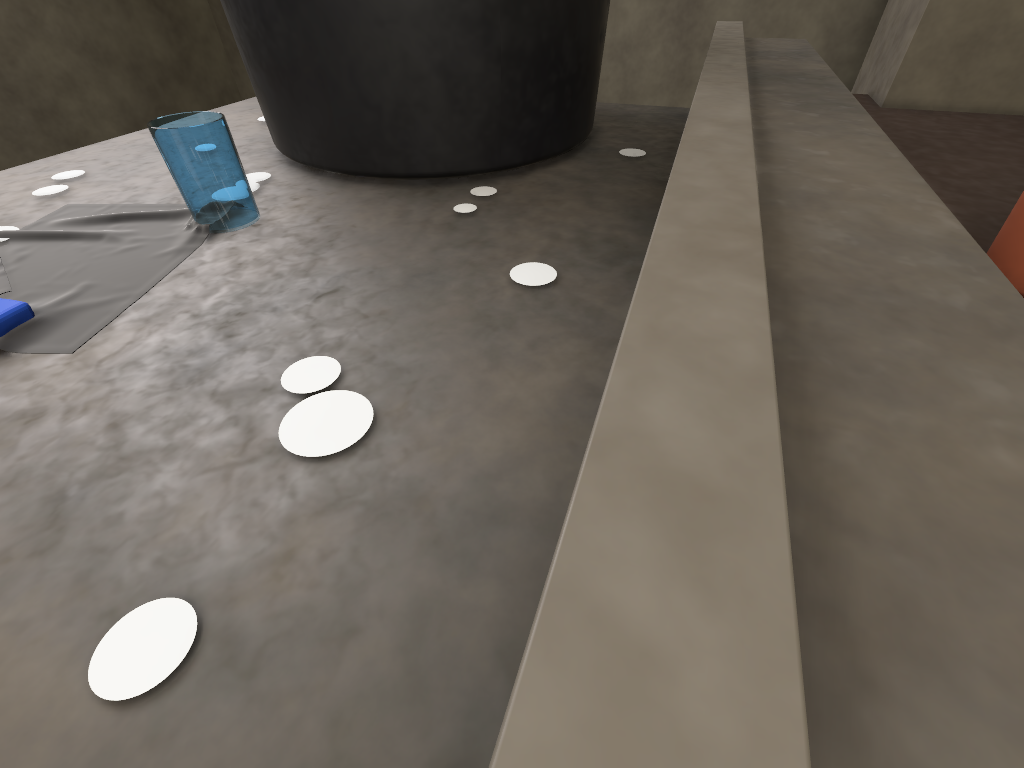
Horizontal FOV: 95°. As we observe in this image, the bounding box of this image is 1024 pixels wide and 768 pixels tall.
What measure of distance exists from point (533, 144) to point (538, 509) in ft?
3.110

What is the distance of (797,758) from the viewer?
4.85 inches

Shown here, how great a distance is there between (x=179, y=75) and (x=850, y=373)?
456.2 cm

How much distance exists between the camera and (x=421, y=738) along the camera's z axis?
0.307 metres

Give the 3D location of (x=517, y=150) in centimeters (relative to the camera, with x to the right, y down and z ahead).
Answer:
(1.3, -53.9, 108.3)

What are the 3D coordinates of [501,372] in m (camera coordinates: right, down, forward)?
(-0.013, -0.014, 0.578)

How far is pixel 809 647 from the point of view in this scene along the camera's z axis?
180 mm

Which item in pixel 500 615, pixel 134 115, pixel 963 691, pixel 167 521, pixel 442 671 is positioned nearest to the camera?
pixel 963 691

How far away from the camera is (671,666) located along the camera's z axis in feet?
0.458

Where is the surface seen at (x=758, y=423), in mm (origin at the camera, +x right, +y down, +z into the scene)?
(111, 18, 212)

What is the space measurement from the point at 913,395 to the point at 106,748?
55.5cm

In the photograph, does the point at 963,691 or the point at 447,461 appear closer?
the point at 963,691

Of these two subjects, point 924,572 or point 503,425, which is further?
point 503,425

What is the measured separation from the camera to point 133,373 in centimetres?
58.6

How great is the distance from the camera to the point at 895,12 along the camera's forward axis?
6.137 feet

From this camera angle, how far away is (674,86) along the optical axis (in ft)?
8.929

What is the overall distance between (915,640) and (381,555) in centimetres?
35.0

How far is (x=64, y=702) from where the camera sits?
1.064 feet

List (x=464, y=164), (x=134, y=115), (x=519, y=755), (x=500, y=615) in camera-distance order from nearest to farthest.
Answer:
1. (x=519, y=755)
2. (x=500, y=615)
3. (x=464, y=164)
4. (x=134, y=115)

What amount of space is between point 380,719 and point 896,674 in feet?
0.967

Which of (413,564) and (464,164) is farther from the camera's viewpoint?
(464,164)

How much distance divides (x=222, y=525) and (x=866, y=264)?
0.611 metres

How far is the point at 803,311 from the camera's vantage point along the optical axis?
0.349 m
